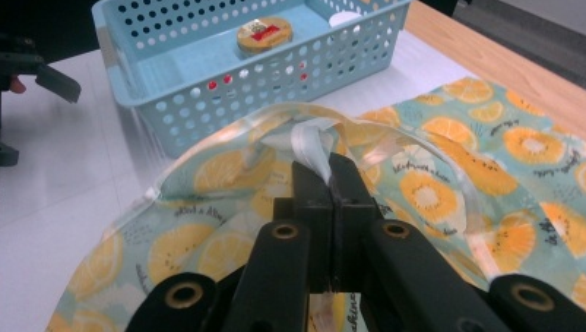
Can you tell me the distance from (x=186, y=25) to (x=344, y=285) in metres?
0.430

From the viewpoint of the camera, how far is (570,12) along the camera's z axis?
1.286 m

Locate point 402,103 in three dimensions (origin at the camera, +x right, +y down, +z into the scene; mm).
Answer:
(113, -65, 327)

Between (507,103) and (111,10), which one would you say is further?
(111,10)

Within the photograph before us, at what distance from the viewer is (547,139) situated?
27.8cm

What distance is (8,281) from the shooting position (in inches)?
9.86

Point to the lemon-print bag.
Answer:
(450, 185)

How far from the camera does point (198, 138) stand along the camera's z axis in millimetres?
301

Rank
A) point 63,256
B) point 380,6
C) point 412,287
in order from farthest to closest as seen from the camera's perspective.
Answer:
point 380,6 > point 63,256 > point 412,287

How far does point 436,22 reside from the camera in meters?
0.458

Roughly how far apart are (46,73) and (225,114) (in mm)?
191

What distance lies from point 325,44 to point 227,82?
0.321ft

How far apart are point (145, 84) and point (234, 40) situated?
0.430ft

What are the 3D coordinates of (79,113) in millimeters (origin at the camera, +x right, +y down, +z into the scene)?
(-249, -62, 367)

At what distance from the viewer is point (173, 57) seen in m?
0.415

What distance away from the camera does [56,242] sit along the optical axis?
10.58 inches

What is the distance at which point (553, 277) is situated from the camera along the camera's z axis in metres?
0.215

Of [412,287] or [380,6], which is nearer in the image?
[412,287]
